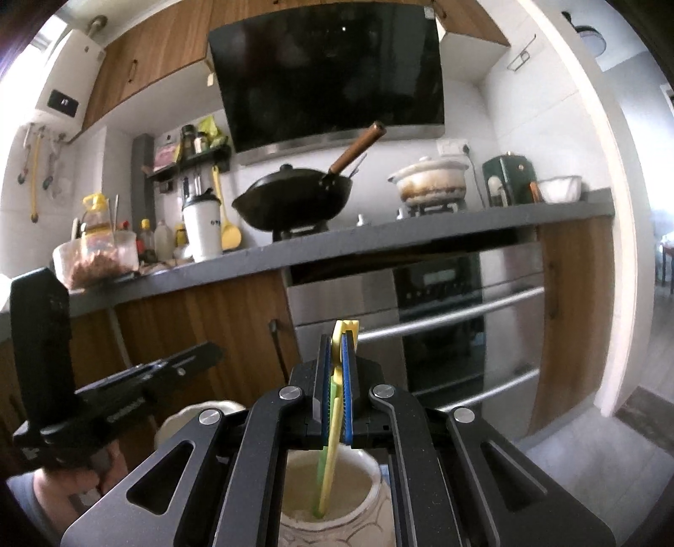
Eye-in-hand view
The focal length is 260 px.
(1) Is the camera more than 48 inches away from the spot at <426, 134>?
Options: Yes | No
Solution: No
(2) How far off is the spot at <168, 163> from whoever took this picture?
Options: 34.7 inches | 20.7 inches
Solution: 34.7 inches
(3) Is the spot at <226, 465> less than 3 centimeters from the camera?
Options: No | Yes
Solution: No
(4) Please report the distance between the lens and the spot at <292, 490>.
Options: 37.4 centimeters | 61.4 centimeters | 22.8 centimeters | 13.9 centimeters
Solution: 13.9 centimeters
